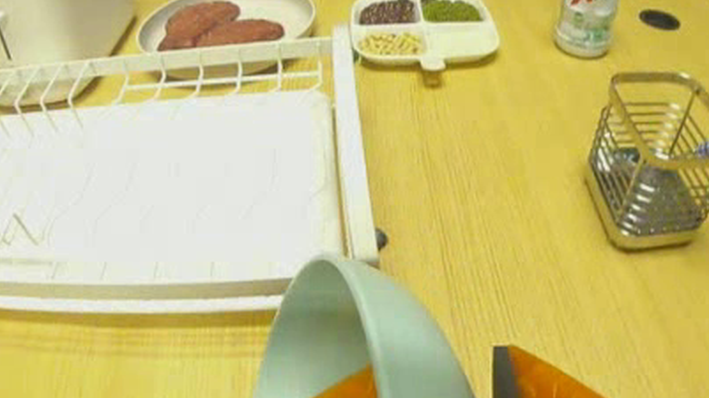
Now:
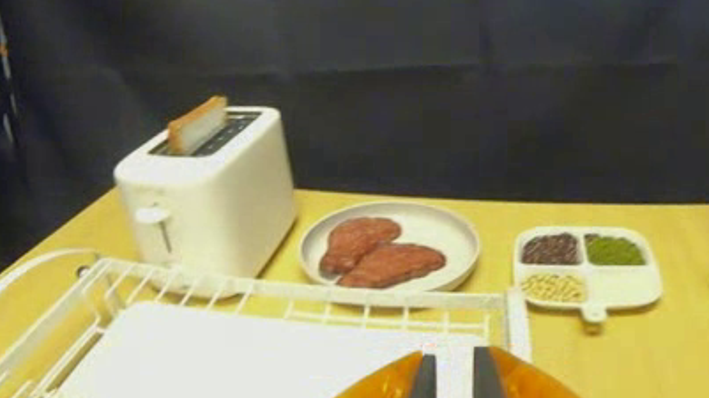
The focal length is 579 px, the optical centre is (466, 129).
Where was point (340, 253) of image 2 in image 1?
[177, 37]
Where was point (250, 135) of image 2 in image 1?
out of view
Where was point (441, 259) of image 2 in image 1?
[278, 30]
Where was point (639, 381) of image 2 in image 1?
[483, 131]
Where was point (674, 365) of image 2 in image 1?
[515, 108]
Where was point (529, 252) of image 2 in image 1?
[366, 15]
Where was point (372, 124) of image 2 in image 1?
out of view
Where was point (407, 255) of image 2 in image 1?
[245, 30]
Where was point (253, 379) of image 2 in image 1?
[100, 160]
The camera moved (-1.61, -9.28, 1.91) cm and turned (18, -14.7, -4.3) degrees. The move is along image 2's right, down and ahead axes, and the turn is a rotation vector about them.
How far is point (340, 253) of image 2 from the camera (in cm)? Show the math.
Same point in image 1: (177, 37)
Lens distortion: too large to triangulate
Depth by eye ≈ 58.9 cm
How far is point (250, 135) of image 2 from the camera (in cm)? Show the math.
Same point in image 1: out of view, so can't triangulate
Depth by eye ≈ 57.3 cm
